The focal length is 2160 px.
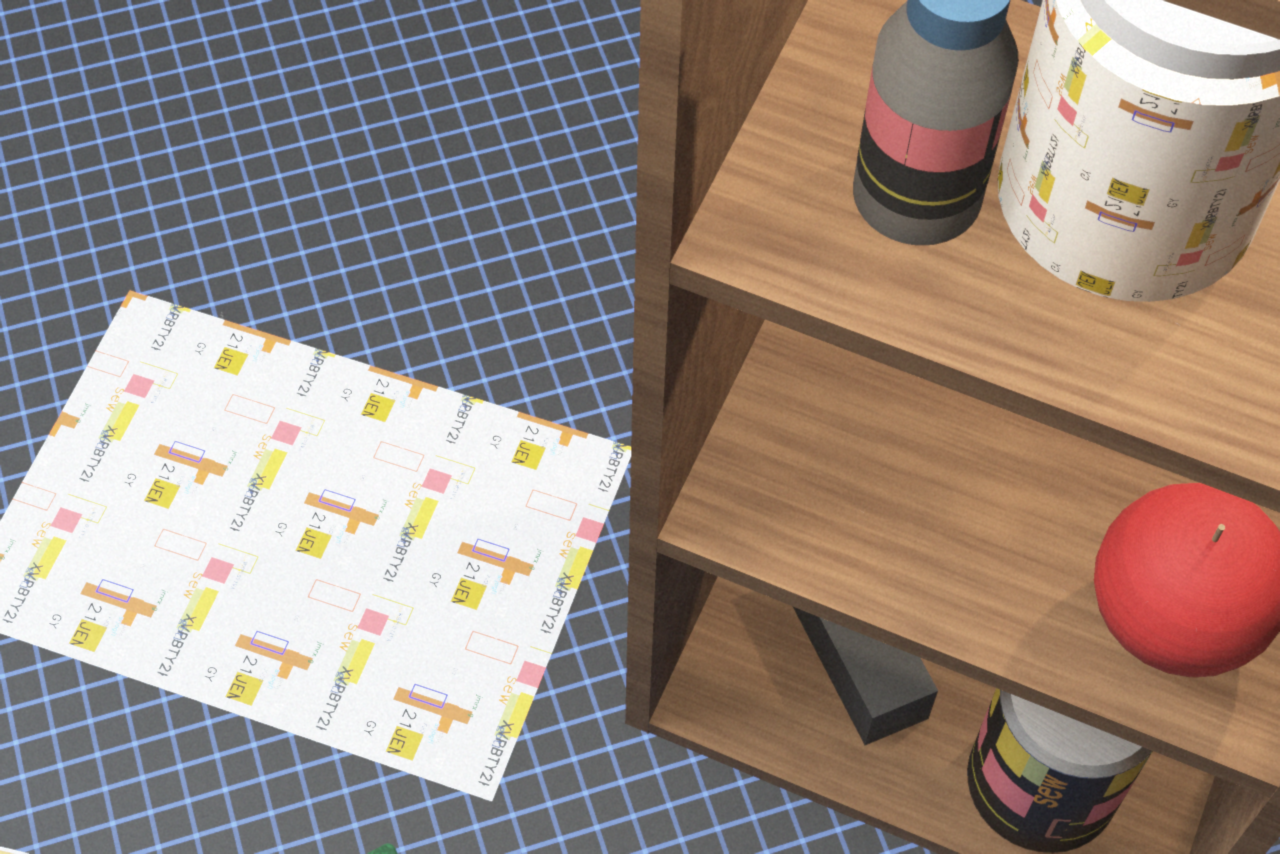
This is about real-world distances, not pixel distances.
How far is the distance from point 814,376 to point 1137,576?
0.176 metres

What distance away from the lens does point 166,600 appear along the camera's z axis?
110.8 centimetres

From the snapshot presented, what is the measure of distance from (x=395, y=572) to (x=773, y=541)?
0.293 metres

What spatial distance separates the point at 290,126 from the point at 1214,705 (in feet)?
2.150

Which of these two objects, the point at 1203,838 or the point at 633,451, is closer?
the point at 633,451

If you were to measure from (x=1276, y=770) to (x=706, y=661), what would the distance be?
32.2 cm

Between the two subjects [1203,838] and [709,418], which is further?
[1203,838]

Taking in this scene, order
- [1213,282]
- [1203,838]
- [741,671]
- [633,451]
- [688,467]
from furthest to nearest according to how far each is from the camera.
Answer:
[741,671] > [1203,838] > [688,467] > [633,451] > [1213,282]

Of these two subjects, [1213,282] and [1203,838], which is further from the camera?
[1203,838]

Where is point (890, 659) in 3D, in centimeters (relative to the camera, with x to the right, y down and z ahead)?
(12.1, 11.2, 104.5)

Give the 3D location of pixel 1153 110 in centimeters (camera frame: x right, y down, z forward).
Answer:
(14.7, -9.1, 62.1)

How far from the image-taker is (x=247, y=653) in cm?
109.4

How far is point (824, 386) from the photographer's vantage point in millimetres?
927

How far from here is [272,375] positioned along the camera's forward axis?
3.856 ft

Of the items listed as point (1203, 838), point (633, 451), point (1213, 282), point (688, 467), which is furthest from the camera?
point (1203, 838)

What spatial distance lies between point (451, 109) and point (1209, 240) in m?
0.670

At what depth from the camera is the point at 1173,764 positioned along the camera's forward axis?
1.059 m

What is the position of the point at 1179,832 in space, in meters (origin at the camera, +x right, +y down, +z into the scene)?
(0.260, 0.195, 1.041)

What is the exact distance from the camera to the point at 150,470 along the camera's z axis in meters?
1.145

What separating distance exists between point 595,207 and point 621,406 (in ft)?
0.434

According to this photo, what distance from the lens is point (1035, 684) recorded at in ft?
2.821

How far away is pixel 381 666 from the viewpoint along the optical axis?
1.092m

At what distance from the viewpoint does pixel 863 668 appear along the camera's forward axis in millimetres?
1042
